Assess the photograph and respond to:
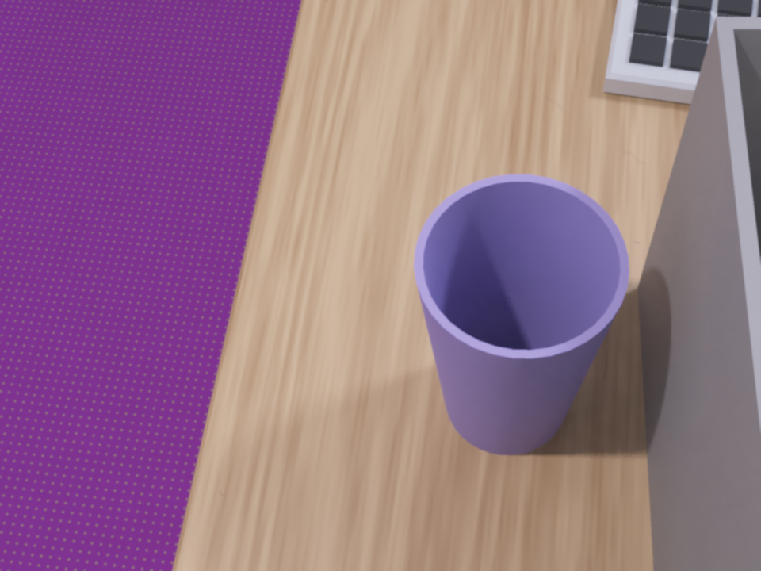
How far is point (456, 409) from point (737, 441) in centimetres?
15.0

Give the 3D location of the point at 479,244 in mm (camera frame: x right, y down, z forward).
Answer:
(36, -15, 437)

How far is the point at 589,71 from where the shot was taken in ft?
1.886

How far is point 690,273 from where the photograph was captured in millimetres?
396

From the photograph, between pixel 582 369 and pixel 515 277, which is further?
pixel 515 277

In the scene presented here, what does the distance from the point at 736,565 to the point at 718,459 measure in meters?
0.036

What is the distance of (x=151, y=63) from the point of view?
1.577 m

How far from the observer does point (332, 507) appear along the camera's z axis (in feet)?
1.547

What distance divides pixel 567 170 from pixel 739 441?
0.246 m

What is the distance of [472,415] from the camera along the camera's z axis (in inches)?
17.59

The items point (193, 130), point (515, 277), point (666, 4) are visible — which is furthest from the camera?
point (193, 130)

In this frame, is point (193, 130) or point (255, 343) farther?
point (193, 130)

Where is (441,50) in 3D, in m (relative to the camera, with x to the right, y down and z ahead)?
(0.030, -0.116, 0.586)

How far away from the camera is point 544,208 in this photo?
421mm

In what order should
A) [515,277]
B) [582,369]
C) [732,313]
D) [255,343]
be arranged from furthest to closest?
[255,343] > [515,277] > [582,369] > [732,313]

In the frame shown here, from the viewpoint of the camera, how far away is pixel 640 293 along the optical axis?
0.507 meters

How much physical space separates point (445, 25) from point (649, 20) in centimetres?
10.0

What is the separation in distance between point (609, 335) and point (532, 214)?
10.1 centimetres

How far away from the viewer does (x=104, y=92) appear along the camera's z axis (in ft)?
5.105

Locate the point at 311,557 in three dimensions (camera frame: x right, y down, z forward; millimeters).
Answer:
(-27, 106, 462)

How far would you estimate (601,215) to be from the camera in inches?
15.87

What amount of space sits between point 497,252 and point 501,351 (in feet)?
0.241

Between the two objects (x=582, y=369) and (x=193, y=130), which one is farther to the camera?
(x=193, y=130)
